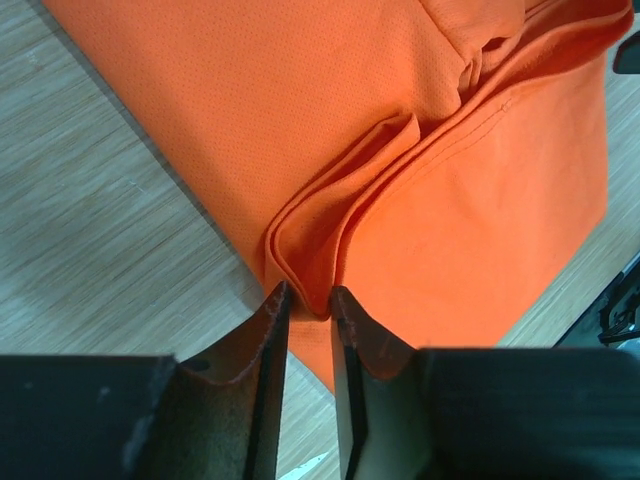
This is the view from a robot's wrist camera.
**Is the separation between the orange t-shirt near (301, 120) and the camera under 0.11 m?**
No

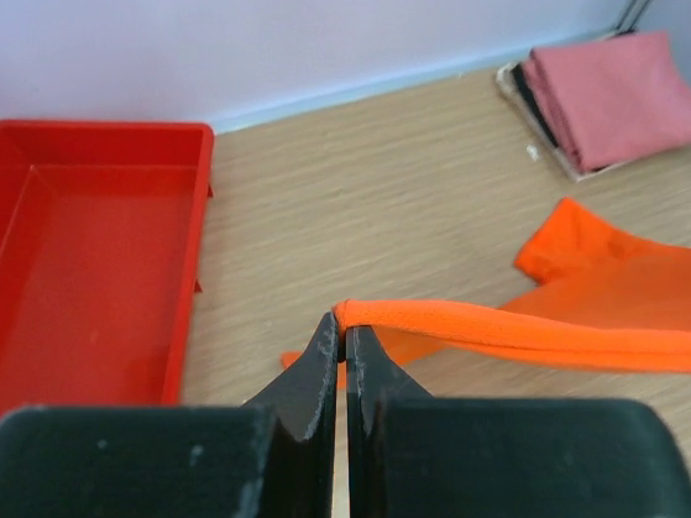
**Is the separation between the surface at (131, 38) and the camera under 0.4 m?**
No

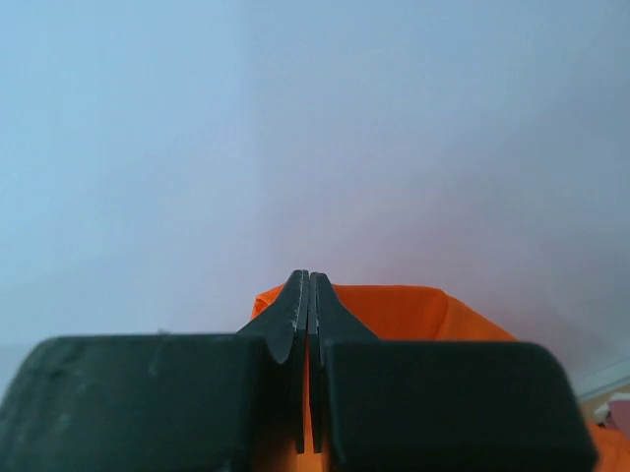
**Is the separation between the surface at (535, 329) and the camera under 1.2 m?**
Yes

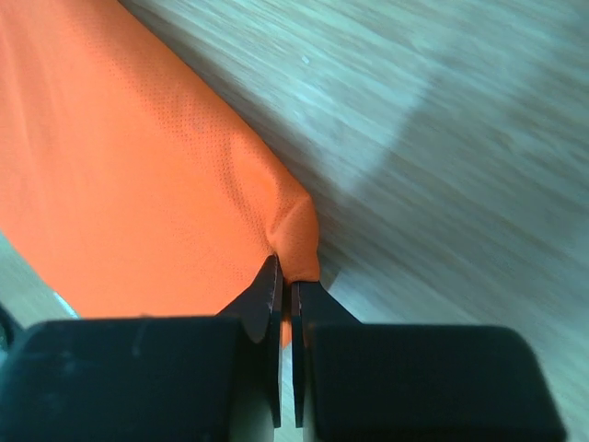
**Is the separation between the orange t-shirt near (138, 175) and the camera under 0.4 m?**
Yes

